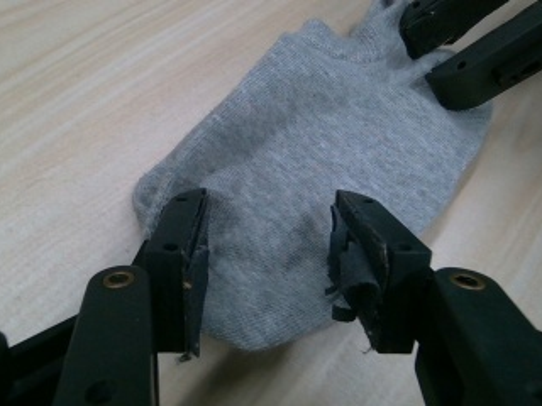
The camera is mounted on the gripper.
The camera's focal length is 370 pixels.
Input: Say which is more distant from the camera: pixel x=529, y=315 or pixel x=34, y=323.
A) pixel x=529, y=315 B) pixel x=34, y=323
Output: A
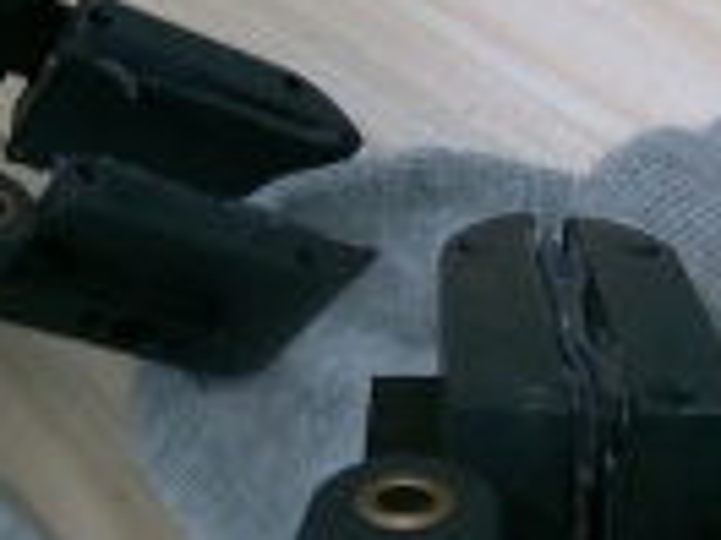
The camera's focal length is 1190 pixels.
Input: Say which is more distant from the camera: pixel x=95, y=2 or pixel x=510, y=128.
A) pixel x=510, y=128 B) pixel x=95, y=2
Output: A
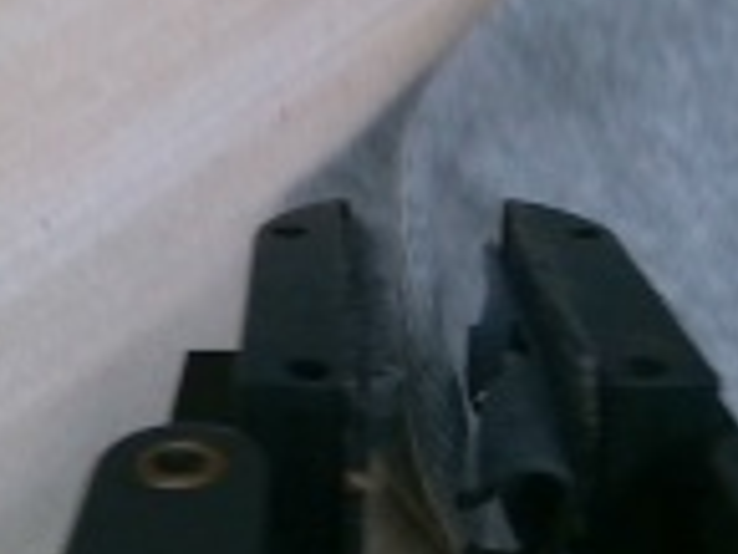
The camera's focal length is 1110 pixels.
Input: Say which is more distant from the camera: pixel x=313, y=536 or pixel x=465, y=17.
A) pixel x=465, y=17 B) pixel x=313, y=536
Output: A
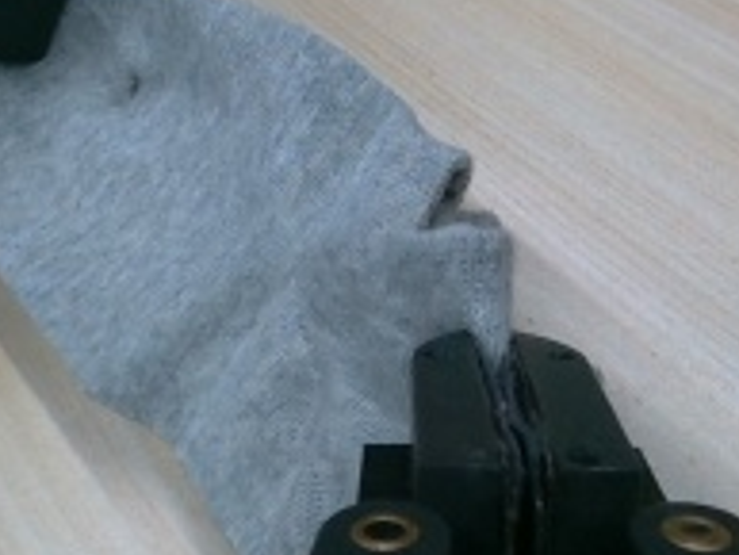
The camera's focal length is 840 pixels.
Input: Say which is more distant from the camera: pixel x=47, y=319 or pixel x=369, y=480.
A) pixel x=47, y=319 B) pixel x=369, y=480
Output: A
